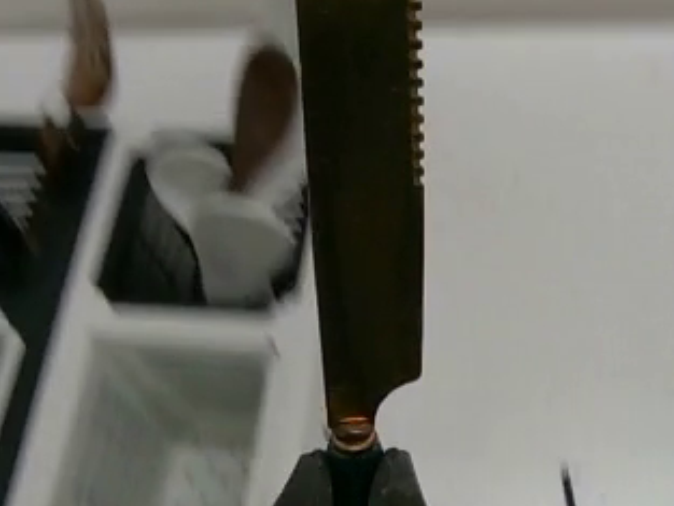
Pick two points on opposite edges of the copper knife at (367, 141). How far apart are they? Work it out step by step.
Real span ≈ 1.4 cm
Edges: (307, 144), (423, 140)
Span in the image = √((423 − 307)² + (144 − 140)²) = 116 px
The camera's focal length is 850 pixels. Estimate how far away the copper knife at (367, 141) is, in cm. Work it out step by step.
Distance from the camera = focal length × real span / span in the image = 850 × 1.4 / 116 = 10.3 cm
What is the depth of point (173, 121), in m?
0.534
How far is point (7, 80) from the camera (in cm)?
56.0
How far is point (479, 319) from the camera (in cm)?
46.2
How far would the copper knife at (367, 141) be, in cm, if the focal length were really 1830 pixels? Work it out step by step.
Distance from the camera = focal length × real span / span in the image = 1830 × 1.4 / 116 = 22.1 cm
